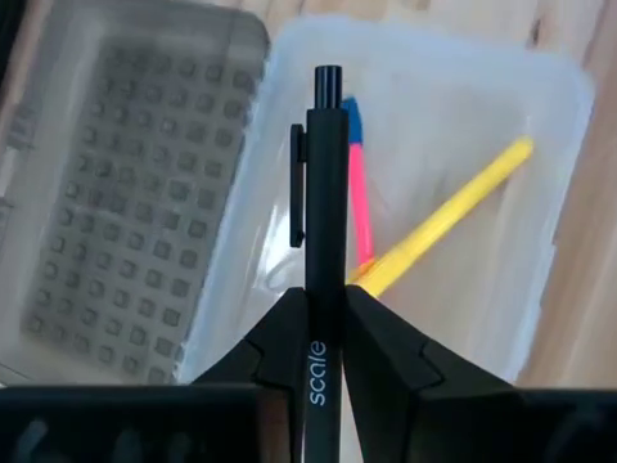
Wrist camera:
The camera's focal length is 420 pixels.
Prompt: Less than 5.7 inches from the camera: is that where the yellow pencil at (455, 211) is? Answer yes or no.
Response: no

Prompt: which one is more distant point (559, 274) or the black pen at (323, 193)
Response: point (559, 274)

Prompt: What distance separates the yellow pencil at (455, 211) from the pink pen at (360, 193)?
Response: about 1.7 inches

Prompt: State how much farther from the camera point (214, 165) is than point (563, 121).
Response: about 1.8 inches

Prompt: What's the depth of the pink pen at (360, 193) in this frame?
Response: about 8.0 inches

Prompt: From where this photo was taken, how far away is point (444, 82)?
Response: about 7.8 inches

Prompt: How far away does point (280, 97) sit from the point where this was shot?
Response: about 8.0 inches

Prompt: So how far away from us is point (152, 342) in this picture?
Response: about 8.9 inches

